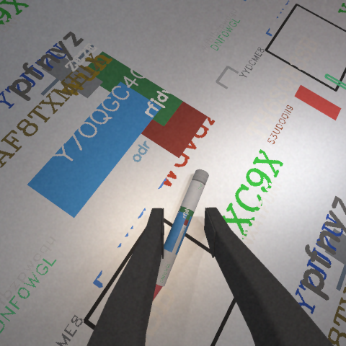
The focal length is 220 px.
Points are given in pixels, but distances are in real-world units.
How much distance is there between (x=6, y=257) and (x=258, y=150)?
6.73 inches

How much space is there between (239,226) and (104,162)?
9.7 centimetres

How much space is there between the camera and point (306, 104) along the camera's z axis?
0.172 metres

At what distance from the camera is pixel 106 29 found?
0.172 m

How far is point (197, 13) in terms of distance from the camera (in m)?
0.187

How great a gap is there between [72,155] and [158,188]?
0.061m

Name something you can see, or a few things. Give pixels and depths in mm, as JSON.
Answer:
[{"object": "pen", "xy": [180, 227], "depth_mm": 126}]

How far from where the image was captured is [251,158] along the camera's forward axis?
15.3 centimetres

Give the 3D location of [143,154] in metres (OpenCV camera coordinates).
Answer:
(-0.020, -0.013, 0.146)

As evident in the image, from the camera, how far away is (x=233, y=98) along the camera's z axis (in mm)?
166

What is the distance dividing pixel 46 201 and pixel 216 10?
205 mm

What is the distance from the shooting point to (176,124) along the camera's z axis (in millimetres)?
155

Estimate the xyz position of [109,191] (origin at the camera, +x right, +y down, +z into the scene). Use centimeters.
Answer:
(-4.0, 1.2, 13.7)

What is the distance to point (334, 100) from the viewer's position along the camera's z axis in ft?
0.577

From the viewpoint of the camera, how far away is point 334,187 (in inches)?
6.07
